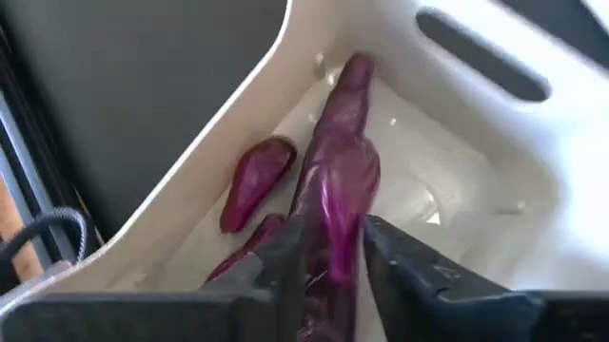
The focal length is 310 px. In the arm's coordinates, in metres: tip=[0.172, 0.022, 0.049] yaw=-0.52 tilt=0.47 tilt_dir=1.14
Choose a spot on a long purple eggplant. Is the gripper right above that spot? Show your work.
Long purple eggplant: at (339, 171)
Where the gripper would land: (333, 225)
Error right in the image ≈ 0.003 m
Error up in the image ≈ 0.023 m
Image right, in the arm's axes = (cos(yaw), sin(yaw)) = (cos(-0.52), sin(-0.52)) = (0.868, -0.497)
Image up, in the arm's axes = (-sin(yaw), cos(yaw)) = (0.497, 0.868)
Move = error right * image right + error up * image up = 0.003 * (0.868, -0.497) + 0.023 * (0.497, 0.868) = (0.014, 0.018) m
Target = tip + move = (0.172, 0.022) + (0.014, 0.018) = (0.186, 0.040) m
Length of the move = sqrt(0.014^2 + 0.018^2) = 0.023 m
Lined up (within 0.02 m)? 0.023 >= 0.02, so no
